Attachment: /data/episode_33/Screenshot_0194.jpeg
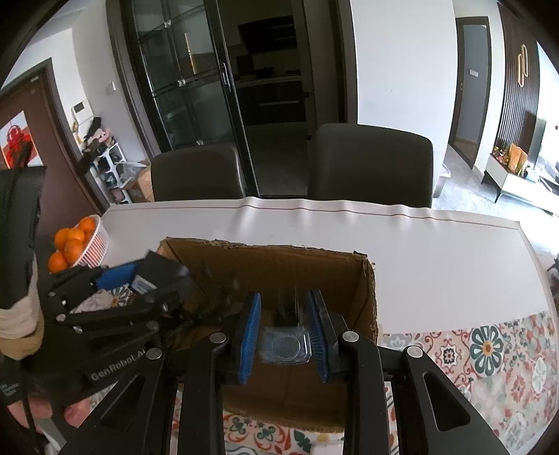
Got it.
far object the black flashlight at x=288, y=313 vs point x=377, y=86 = point x=377, y=86
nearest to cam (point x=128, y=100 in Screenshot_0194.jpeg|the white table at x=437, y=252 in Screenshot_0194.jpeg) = white table at x=437, y=252 in Screenshot_0194.jpeg
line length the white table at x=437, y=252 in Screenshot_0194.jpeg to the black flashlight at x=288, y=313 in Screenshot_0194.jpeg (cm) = 38.0
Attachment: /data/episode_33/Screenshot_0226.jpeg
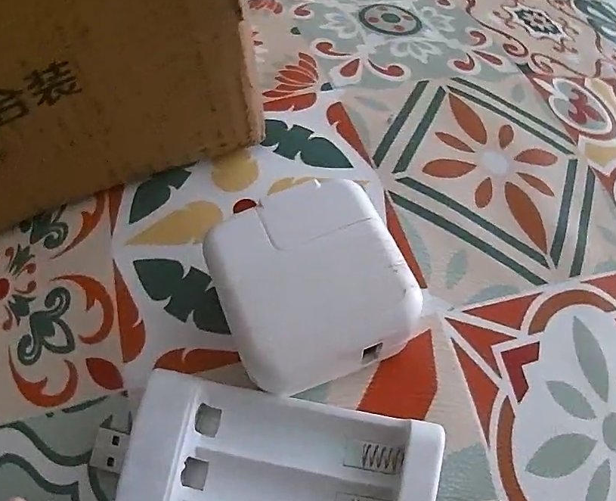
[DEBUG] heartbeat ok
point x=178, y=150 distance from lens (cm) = 14.7
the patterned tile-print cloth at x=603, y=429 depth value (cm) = 11.1
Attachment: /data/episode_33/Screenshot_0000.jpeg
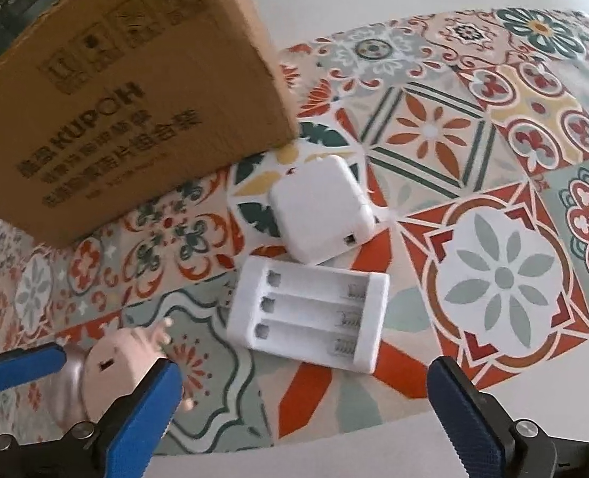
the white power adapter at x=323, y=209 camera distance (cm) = 15.2
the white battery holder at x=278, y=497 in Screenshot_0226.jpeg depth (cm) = 9.8
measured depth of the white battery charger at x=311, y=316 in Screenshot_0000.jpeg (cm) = 15.5
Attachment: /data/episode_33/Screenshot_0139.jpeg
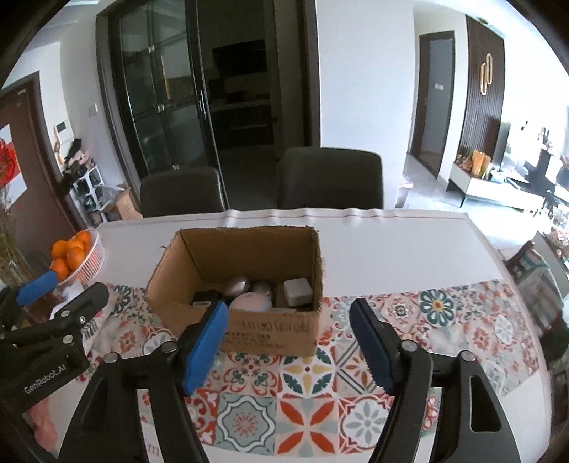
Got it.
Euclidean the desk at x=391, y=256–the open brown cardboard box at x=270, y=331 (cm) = 35.2
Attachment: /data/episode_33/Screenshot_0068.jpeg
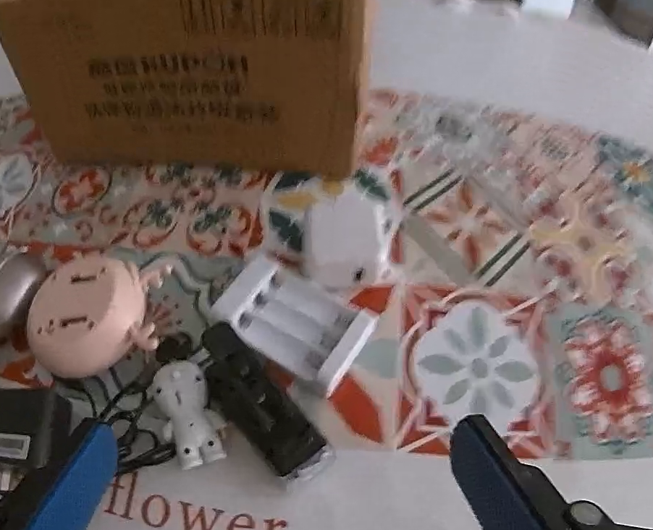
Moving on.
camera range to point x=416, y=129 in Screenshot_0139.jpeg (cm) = 274.2
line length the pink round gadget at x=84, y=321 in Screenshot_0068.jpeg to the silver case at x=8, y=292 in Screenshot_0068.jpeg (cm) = 7.0
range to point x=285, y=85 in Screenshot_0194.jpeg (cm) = 244.0
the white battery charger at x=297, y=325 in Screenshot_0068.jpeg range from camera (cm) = 22.9
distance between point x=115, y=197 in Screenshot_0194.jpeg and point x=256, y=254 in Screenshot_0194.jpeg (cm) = 200.1
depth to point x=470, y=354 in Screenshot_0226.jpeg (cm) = 12.4
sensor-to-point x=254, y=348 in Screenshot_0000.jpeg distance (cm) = 15.3
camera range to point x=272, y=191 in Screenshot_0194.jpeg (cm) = 175.9
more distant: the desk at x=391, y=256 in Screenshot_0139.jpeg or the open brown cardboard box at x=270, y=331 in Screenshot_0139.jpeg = desk
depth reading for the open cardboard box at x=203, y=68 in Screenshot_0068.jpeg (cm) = 22.6
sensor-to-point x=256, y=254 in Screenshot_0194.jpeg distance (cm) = 21.1
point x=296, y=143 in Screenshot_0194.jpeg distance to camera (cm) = 237.3
